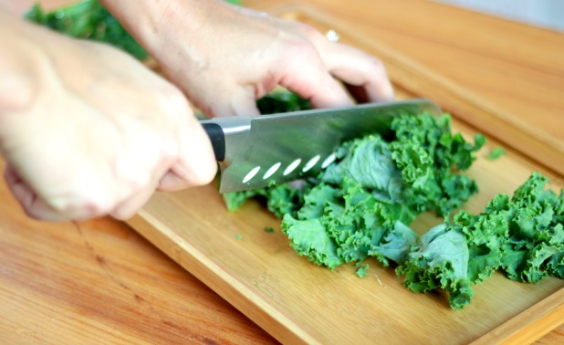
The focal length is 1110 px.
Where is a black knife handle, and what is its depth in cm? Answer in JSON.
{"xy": [216, 140], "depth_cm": 72.0}
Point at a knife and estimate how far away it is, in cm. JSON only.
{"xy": [295, 141], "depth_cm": 77.4}
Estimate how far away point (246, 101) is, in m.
0.81
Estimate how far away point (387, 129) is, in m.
0.83
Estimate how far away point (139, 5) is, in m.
0.80
